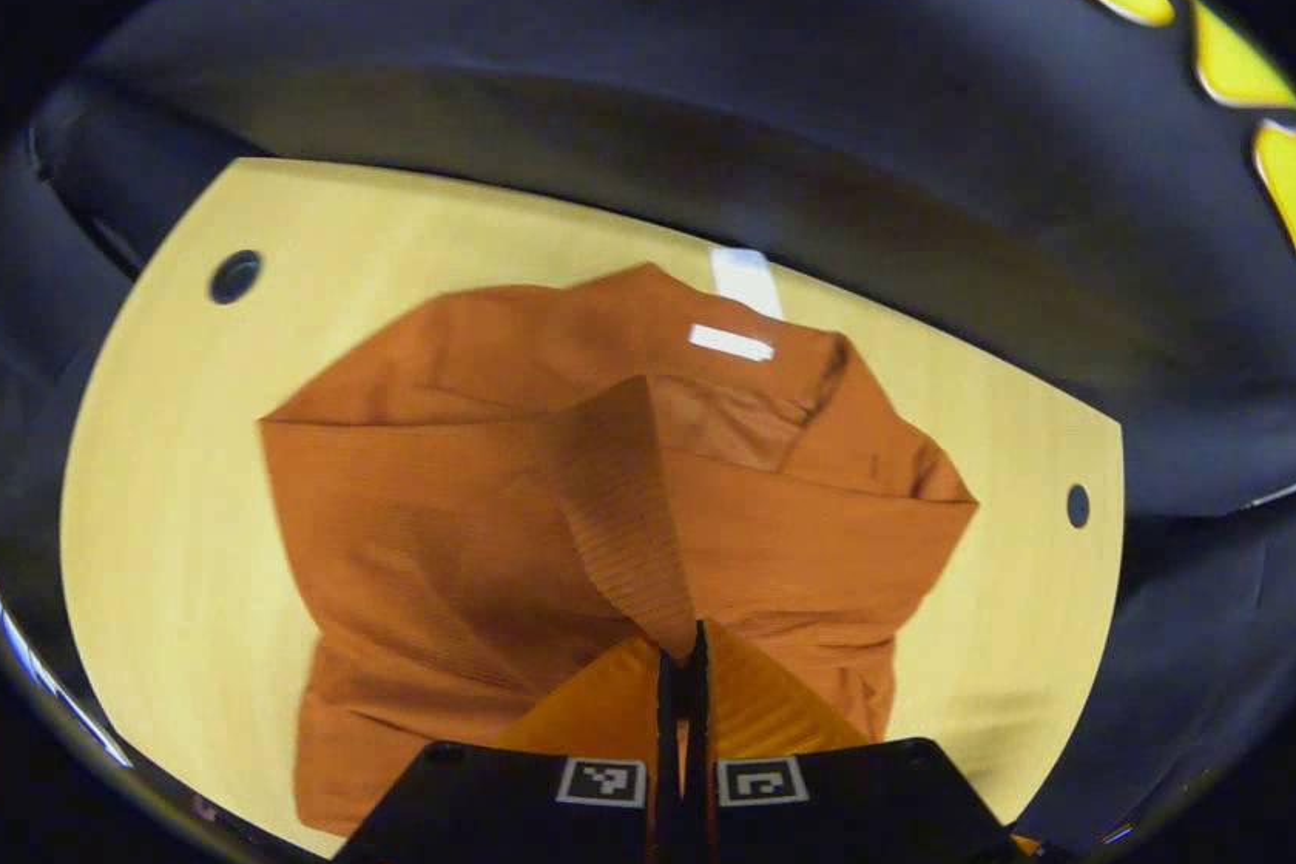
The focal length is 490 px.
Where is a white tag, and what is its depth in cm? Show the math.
Position in the image: (705, 337)
Edge pixels: (690, 332), (772, 354)
Span in pixels = √((772 − 690)² + (354 − 332)²) = 85 px
Actual span ≈ 5.9 cm
Depth = focal length × actual span / span in pixels = 490 × 5.9 / 85 = 34.0 cm
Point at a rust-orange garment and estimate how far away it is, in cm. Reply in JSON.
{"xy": [604, 475], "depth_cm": 14.5}
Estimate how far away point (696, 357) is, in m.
0.329
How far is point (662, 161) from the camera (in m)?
0.282
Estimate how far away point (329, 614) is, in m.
0.226
